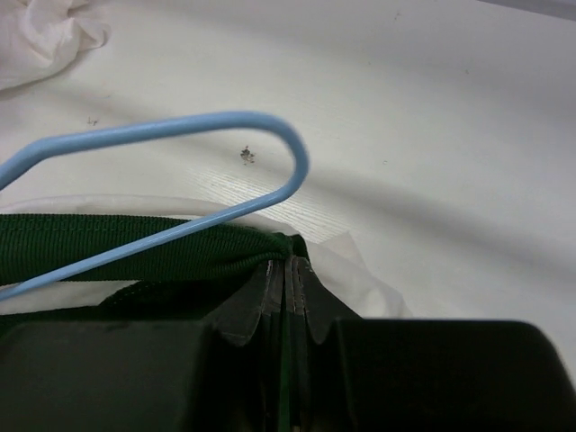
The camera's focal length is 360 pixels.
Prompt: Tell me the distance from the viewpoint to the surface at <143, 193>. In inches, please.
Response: 15.0 in

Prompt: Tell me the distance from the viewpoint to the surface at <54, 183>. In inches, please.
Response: 15.8 in

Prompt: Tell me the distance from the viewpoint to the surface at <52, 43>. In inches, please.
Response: 16.4 in

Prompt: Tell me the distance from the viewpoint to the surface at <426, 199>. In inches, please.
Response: 13.2 in

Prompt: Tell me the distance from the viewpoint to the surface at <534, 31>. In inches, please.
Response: 14.5 in

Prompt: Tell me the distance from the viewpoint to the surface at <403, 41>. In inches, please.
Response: 15.2 in

